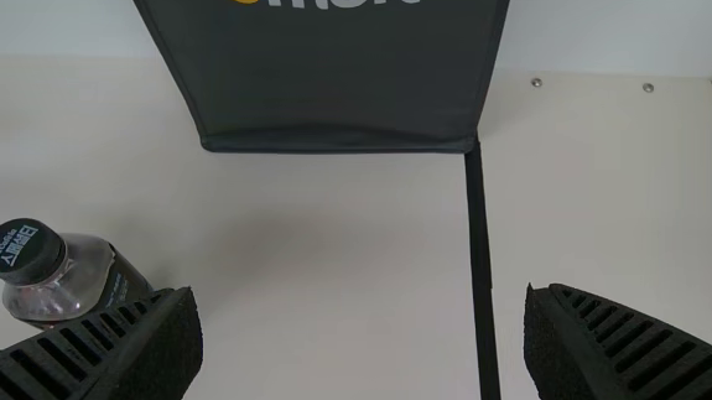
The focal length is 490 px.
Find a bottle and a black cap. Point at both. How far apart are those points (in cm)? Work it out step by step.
Bottle: at (62, 278), depth ≈ 31.1 cm
Black cap: at (31, 249), depth ≈ 29.2 cm
Gap in the image plane ≈ 1.8 cm
Depth gap = 31.1 − 29.2 = 1.9 cm
Straight-line distance = √(gap in the image plane² + depth gap²) = √(1.8² + 1.9²) = 2.6 cm
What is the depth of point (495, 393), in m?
0.429
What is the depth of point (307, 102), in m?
0.461
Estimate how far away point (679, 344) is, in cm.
8.4
